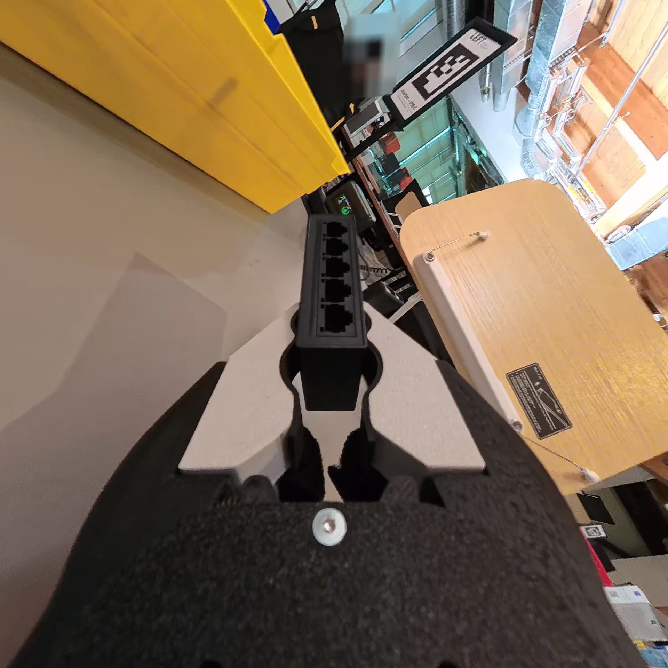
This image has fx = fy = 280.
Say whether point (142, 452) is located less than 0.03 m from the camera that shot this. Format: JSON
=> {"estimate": false}
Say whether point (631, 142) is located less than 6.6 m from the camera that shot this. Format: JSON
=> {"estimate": true}
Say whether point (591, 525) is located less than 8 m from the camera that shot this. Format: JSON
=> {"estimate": true}
